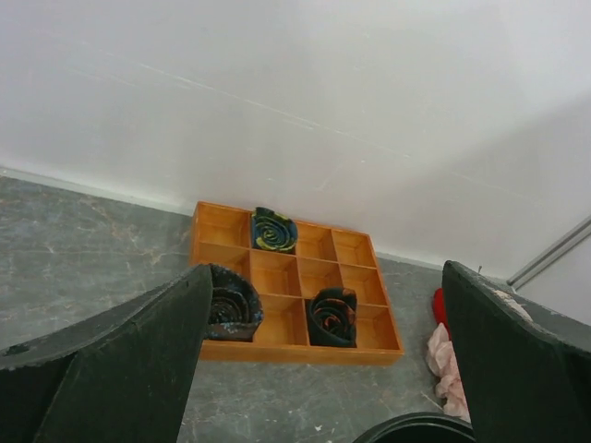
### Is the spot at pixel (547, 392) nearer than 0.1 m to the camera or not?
yes

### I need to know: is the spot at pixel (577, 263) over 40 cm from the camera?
yes

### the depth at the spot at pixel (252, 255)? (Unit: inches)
Estimated at 26.4 in.

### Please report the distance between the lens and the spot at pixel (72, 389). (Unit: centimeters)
It's 7.2 cm away.

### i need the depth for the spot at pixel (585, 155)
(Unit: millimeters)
About 723 mm from the camera.

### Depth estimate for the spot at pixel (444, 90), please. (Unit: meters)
Roughly 0.612 m from the viewpoint.

